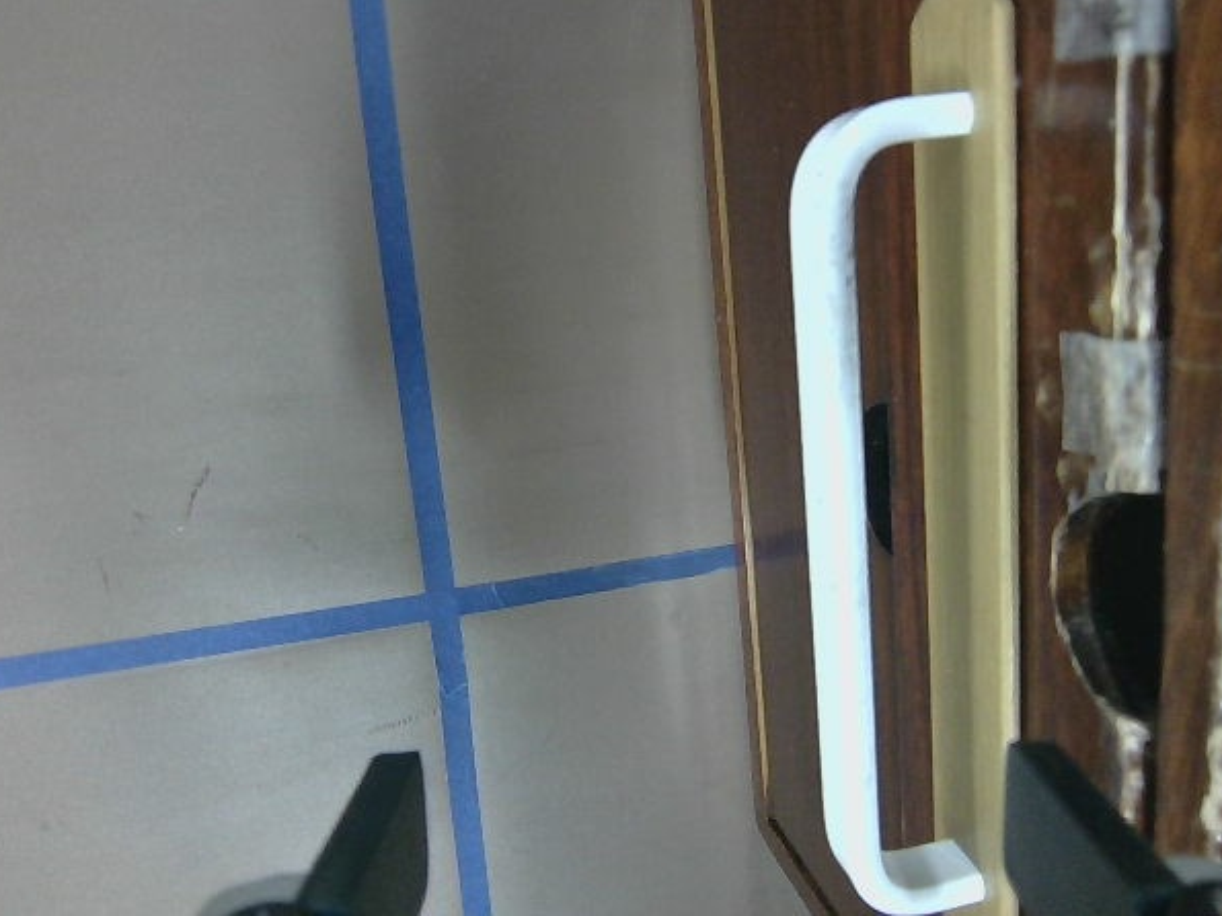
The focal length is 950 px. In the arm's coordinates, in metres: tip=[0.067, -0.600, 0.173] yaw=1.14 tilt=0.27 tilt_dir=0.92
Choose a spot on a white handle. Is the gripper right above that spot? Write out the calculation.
White handle: pixel (832, 504)
Where the gripper would land: (538, 510)
Error right in the picture ≈ 0.032 m
Error up in the picture ≈ 0.038 m
Picture right, in the arm's axes = (cos(yaw), sin(yaw)) = (cos(1.14), sin(1.14)) = (0.418, 0.909)
Picture up, in the arm's axes = (-sin(yaw), cos(yaw)) = (-0.909, 0.418)
Move = error right * picture right + error up * picture up = 0.032 * (0.418, 0.909) + 0.038 * (-0.909, 0.418) = (-0.021, 0.045) m
Goal = tip + move = (0.067, -0.600) + (-0.021, 0.045) = (0.046, -0.555) m
Distance to move = sqrt((-0.021)^2 + 0.045^2) = 0.050 m
Lined up (within 0.02 m)? 0.050 >= 0.02, so no
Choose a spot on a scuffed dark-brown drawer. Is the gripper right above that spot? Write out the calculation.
Scuffed dark-brown drawer: pixel (1091, 200)
Where the gripper would land: (538, 510)
Error right in the picture ≈ 0.059 m
Error up in the picture ≈ 0.092 m
Picture right, in the arm's axes = (cos(yaw), sin(yaw)) = (cos(1.14), sin(1.14)) = (0.418, 0.909)
Picture up, in the arm's axes = (-sin(yaw), cos(yaw)) = (-0.909, 0.418)
Move = error right * picture right + error up * picture up = 0.059 * (0.418, 0.909) + 0.092 * (-0.909, 0.418) = (-0.059, 0.092) m
Goal = tip + move = (0.067, -0.600) + (-0.059, 0.092) = (0.008, -0.508) m
Distance to move = sqrt((-0.059)^2 + 0.092^2) = 0.109 m
Lined up (within 0.02 m)? 0.109 >= 0.02, so no
